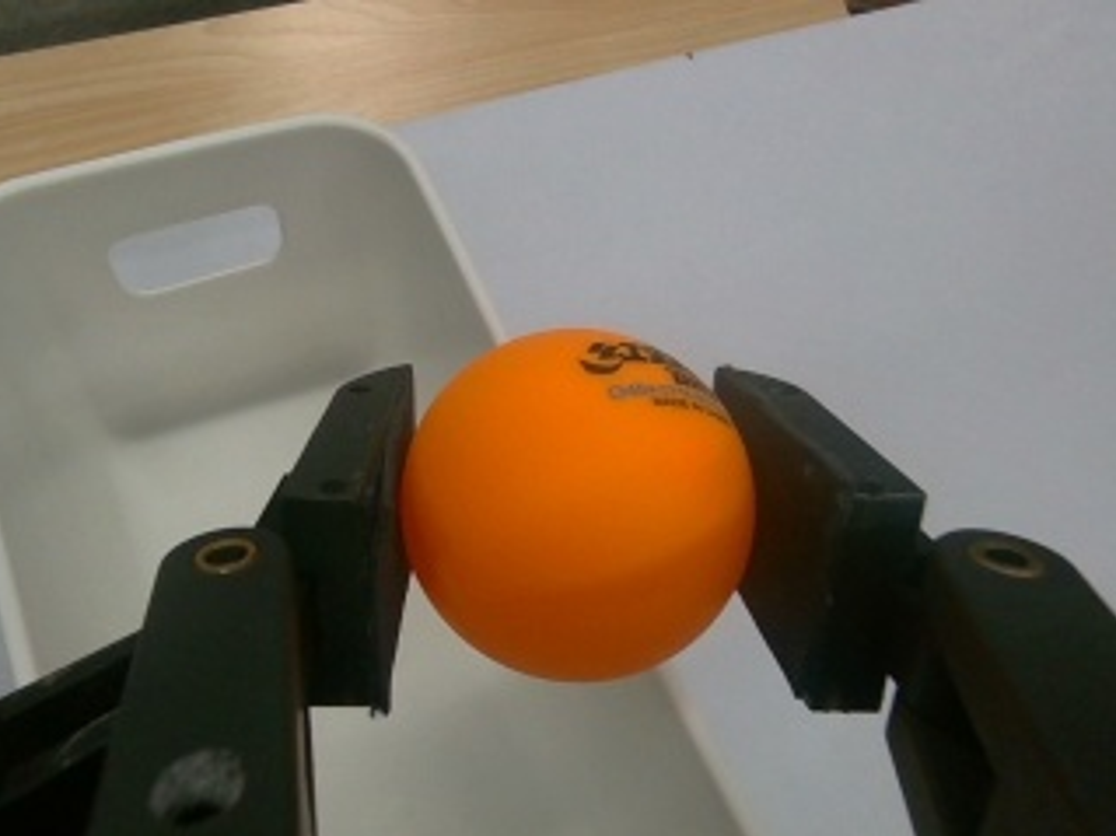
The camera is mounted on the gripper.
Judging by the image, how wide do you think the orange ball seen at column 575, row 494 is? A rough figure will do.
40 millimeters
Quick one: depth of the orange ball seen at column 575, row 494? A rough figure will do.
80 millimeters
